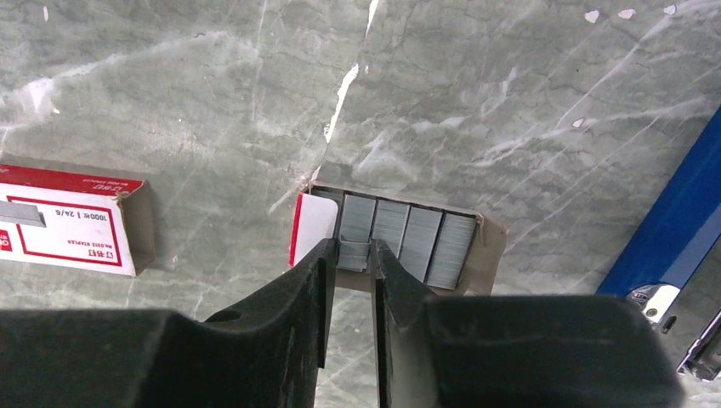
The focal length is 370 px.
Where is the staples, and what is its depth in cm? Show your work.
Location: (412, 240)
Edges: (403, 239), (432, 246)
Size in pixels = √((432 - 403)² + (246 - 239)²) = 30 px
Actual size ≈ 1.3 cm
Distance = focal length · actual size / size in pixels = 370 · 1.3 / 30 = 16.0 cm
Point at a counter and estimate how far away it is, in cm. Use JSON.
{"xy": [527, 102], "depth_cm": 13.4}
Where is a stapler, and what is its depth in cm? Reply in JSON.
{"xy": [673, 220], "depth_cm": 13.8}
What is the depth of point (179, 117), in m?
0.144
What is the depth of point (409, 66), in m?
0.132
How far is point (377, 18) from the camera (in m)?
0.126
